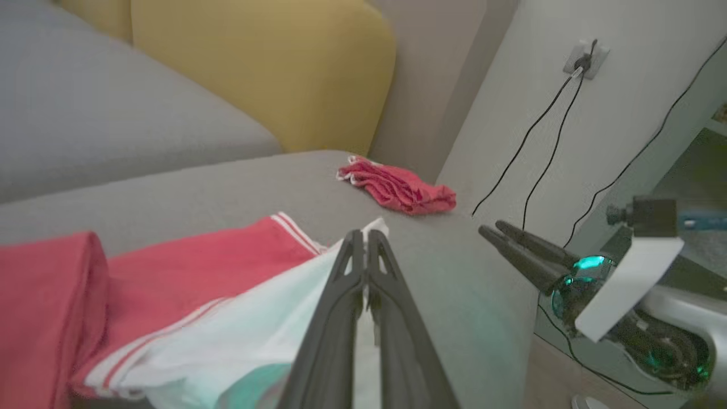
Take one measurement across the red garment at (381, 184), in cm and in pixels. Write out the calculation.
True span: about 21.8 cm
Edges: (338, 171), (454, 206)
Span in the image = sqrt((454 - 338)^2 + (206 - 171)^2) = 121 px
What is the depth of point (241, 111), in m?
0.743
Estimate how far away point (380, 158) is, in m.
0.943
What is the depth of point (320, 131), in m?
0.714
